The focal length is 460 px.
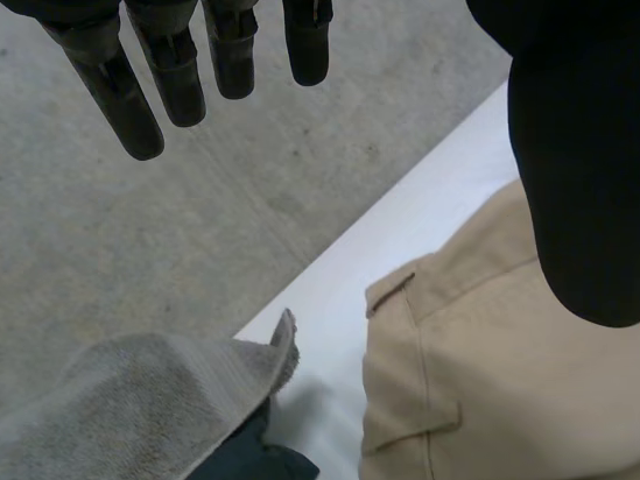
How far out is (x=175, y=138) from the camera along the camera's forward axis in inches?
26.57

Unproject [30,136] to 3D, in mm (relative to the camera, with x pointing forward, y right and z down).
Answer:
(607, -382, -136)

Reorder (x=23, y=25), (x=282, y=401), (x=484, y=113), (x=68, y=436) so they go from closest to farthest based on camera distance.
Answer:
(x=68, y=436), (x=282, y=401), (x=23, y=25), (x=484, y=113)

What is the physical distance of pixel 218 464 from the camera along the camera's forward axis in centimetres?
28.3

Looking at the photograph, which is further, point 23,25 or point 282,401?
point 23,25

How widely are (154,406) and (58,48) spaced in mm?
533

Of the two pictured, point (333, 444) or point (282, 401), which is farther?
point (282, 401)

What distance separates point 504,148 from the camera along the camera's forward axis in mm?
592

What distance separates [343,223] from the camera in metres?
0.78

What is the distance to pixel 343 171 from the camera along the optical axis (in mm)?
775

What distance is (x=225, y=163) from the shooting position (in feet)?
2.30

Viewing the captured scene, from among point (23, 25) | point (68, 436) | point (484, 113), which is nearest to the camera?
point (68, 436)

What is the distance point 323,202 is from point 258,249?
13.5 centimetres

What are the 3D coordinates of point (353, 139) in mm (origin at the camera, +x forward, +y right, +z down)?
(780, 57, -170)

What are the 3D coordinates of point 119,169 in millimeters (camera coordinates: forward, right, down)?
(648, -282, -99)

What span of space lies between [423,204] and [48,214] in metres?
0.51

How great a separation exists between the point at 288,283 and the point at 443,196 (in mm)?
287

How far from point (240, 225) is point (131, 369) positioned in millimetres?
400

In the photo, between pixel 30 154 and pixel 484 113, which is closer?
pixel 30 154

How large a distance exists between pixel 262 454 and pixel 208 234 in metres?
0.46

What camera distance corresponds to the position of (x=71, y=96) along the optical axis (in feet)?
2.05

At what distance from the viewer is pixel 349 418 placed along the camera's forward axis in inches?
13.50

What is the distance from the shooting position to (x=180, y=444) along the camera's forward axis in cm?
29.9
